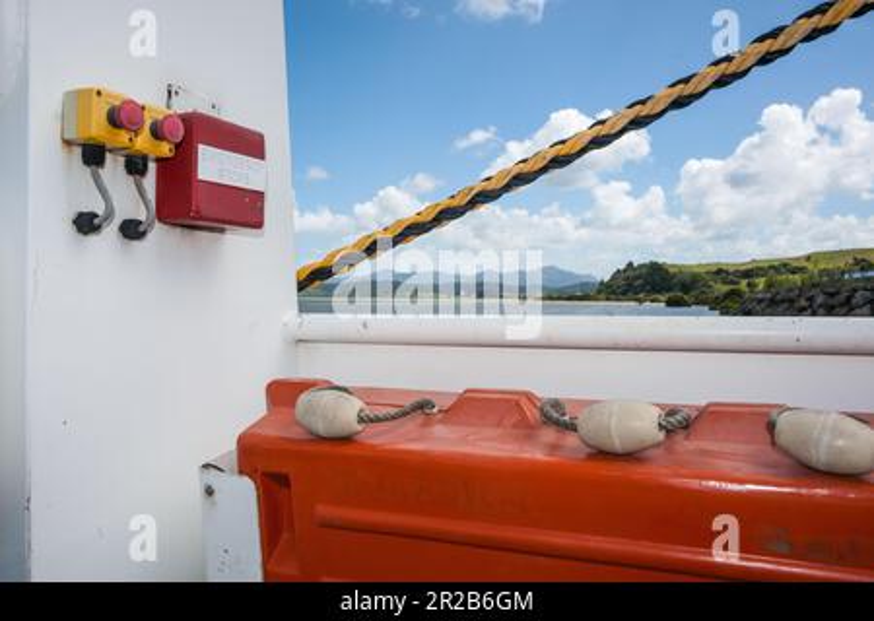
Operator: What distance is point [335, 486] from the camera at? A rough figure will do. Tell me briefly.
Robot: 1.3 m, roughly.
Operator: Point [740, 292] vs point [117, 420]: how much deeper into the scene is the first? A rough figure will do. Answer in a sentence.
Robot: Depth difference is 0.3 m.
Operator: The red control box at pixel [214, 177] is how far from the camera? A rough figure will do. Tell me briefly.
Robot: Close to 1.6 m.
Operator: What depth does the camera see point [156, 189] at? A rough figure will do. Tell me briefly.
Robot: 1.6 m from the camera.
